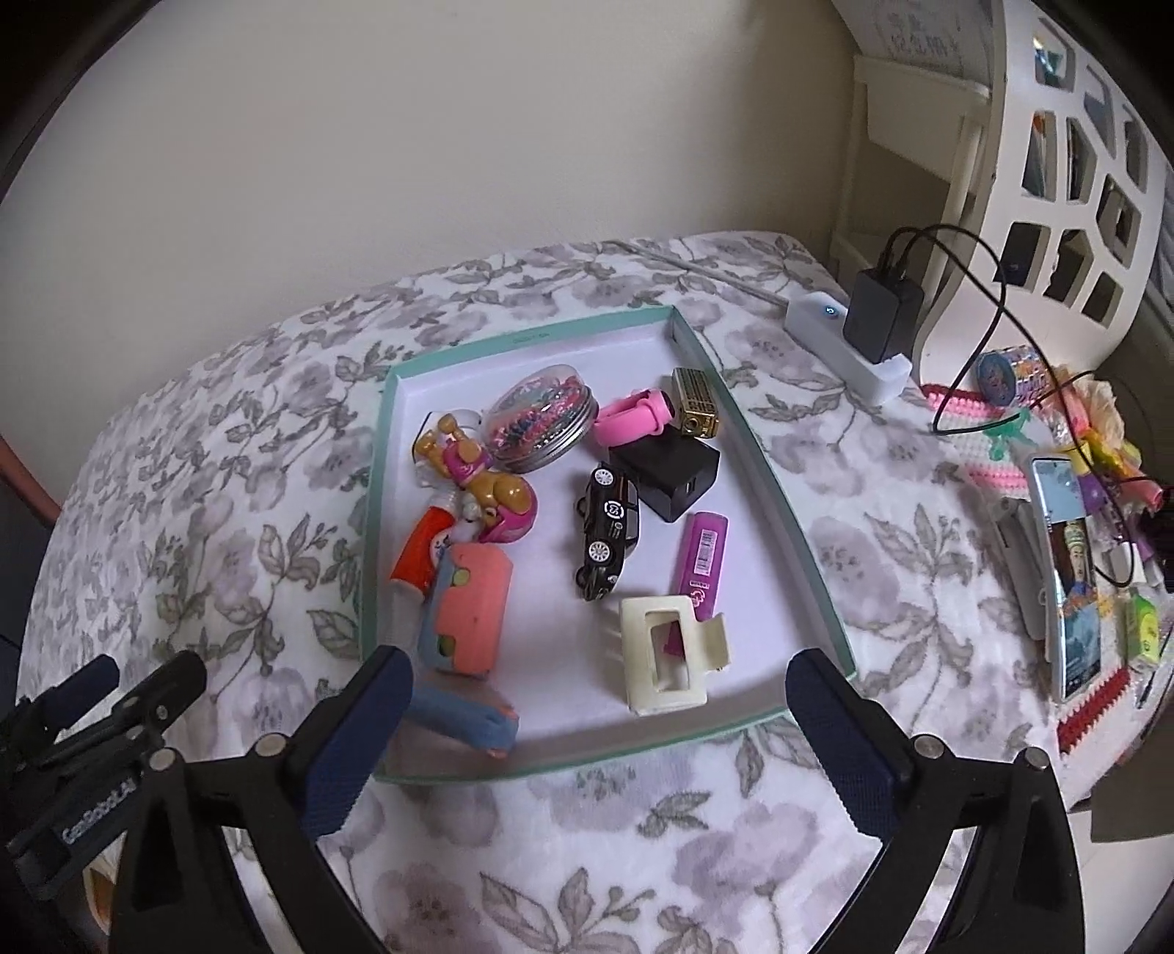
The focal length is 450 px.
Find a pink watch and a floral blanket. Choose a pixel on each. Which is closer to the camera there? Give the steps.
Pink watch: pixel (629, 419), depth ≈ 23.8 cm
Floral blanket: pixel (210, 528), depth ≈ 29.6 cm
Compare the depths: 23.8 < 29.6
Closer to the camera: pink watch
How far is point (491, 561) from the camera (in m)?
0.23
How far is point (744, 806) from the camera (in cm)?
17.4
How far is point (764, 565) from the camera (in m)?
0.24
